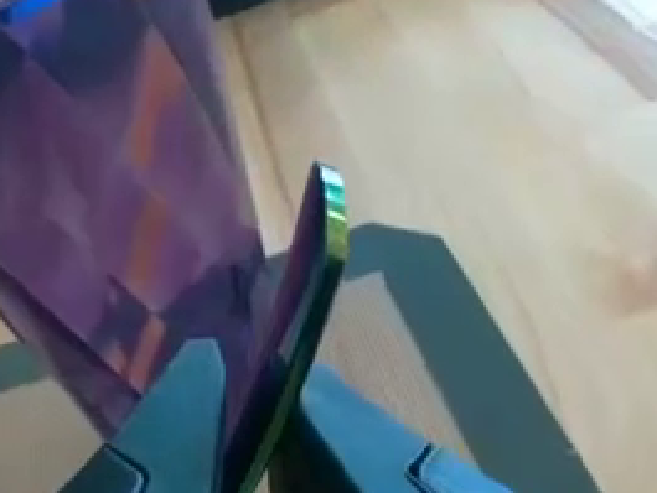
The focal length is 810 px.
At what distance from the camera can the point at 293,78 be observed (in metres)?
0.406

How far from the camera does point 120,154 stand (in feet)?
0.513

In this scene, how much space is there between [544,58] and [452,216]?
4.26 inches

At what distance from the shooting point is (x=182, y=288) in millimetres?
183

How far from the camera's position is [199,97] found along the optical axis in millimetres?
167

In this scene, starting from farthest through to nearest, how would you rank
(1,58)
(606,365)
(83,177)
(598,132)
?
(598,132), (606,365), (83,177), (1,58)

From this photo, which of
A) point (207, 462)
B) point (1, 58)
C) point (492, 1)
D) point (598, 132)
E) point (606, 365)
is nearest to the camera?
point (207, 462)

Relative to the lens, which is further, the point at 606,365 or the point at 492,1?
the point at 492,1

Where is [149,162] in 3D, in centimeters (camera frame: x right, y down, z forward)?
(-3.7, -1.7, 16.2)

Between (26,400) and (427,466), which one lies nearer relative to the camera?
(427,466)

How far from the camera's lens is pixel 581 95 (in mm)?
344

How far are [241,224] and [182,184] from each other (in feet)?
0.090

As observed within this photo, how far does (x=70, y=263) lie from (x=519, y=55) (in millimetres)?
266

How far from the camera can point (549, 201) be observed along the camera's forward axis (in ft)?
0.986

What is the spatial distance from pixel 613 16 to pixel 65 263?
0.988 ft

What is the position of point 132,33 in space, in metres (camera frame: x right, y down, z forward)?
(-0.036, -0.039, 0.145)

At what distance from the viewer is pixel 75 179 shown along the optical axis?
15.4cm

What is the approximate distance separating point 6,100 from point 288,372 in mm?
86

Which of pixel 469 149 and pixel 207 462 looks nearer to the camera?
pixel 207 462

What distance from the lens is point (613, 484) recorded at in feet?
0.712

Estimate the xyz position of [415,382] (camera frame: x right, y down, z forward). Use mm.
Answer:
(25, 41, 251)

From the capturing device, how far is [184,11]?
0.156 m

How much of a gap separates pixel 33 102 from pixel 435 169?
20.8cm
